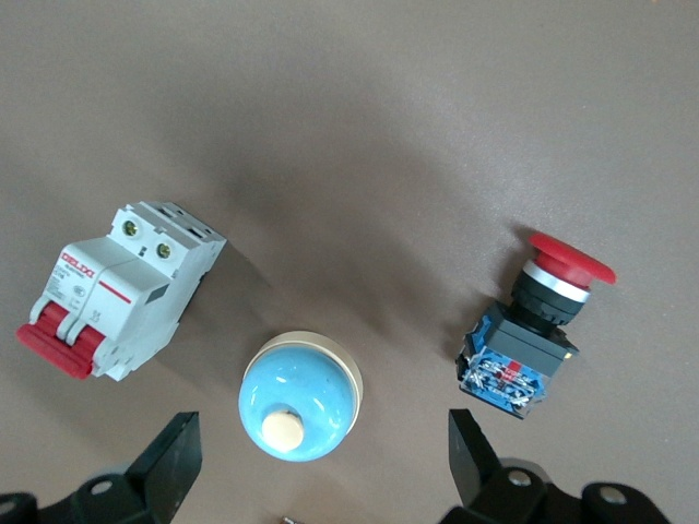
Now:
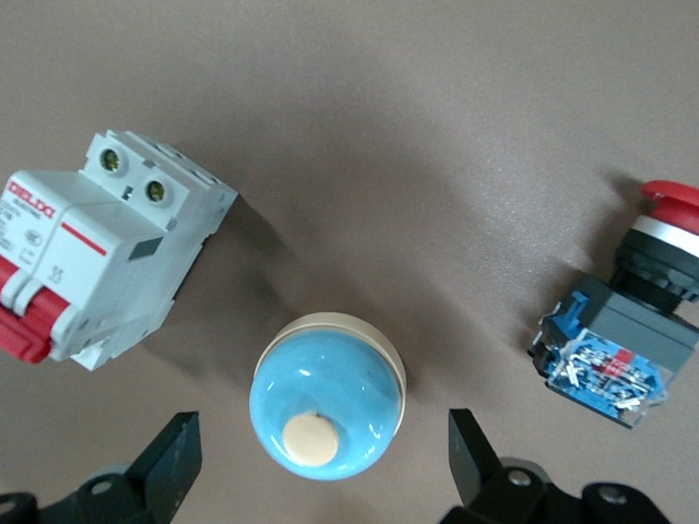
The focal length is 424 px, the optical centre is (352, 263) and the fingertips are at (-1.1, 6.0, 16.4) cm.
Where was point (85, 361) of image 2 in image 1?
[114, 375]
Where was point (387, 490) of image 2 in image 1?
[350, 469]
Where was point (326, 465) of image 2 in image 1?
[295, 449]
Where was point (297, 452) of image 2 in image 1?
[274, 440]
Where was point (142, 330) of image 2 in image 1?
[154, 348]
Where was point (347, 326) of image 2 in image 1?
[313, 343]
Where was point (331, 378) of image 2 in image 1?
[300, 384]
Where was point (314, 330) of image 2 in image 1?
[287, 346]
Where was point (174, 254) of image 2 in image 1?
[178, 292]
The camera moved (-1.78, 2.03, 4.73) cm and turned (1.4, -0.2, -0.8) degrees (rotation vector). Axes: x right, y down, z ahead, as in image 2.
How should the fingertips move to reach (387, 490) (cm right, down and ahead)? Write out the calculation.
In image 1: (350, 469)
Lens distortion: small
Without the rotation = (350, 469) rotated by (-1.4, 0.2, 0.8) degrees = (348, 482)
Shift in x = 348 - 387 = -39 px
Pixels from centre = 348 - 352 = -4 px
Depth = (focal length · move right - pixels from centre · move ahead) / shift = (424 · (-1.78) - (-4) · 4.73) / (-39) = (-754.72 - (-18.92)) / (-39) = -735.8 / (-39) = 18.9 cm
Right of the camera = (x - centre x) · depth / focal length = (387 - 352) · 18.9 / 424 = 1.6 cm
Down from the camera = (y - centre y) · depth / focal length = (490 - 263) · 18.9 / 424 = 10.1 cm
Offset = (right, down, depth) - fingertips = (1.6, 10.1, 18.9) - (-1.1, 6.0, 16.4) = (2.7, 4.1, 2.5) cm
Is that point where the fingertips would close? no
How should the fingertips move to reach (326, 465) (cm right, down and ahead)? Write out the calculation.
In image 1: (295, 449)
Lens distortion: small
Without the rotation = (295, 449) rotated by (-1.4, 0.2, 0.8) degrees = (293, 461)
Shift in x = 293 - 326 = -33 px
Pixels from centre = 293 - 352 = -59 px
Depth = (focal length · move right - pixels from centre · move ahead) / shift = (424 · (-1.78) - (-59) · 4.73) / (-33) = (-754.72 - (-279.07)) / (-33) = -475.65 / (-33) = 14.4 cm
Right of the camera = (x - centre x) · depth / focal length = (326 - 352) · 14.4 / 424 = -0.9 cm
Down from the camera = (y - centre y) · depth / focal length = (465 - 263) · 14.4 / 424 = 6.9 cm
Offset = (right, down, depth) - fingertips = (-0.9, 6.9, 14.4) - (-1.1, 6.0, 16.4) = (0.2, 0.9, -2.0) cm
Is that point where the fingertips would close? yes
